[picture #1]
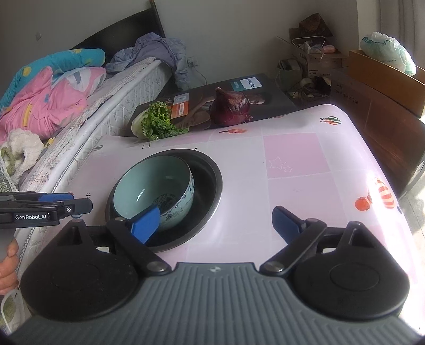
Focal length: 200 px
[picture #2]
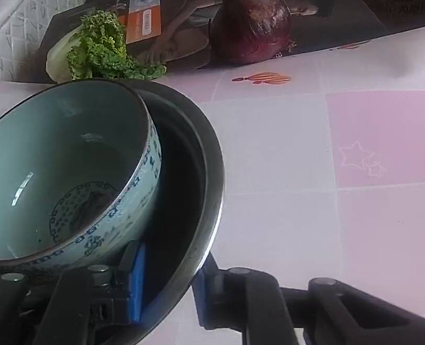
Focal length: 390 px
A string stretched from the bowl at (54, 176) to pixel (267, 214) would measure 15 centimetres.
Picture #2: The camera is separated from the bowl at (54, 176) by 20 centimetres.
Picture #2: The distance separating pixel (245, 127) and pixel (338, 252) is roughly 14 centimetres.
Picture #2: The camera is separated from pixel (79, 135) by 20 centimetres.
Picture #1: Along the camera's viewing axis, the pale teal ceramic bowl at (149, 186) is 29 centimetres out.
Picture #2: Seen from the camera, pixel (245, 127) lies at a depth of 33 centimetres.
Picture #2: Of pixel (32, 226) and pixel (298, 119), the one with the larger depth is pixel (298, 119).
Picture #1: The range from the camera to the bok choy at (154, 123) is 47 centimetres.
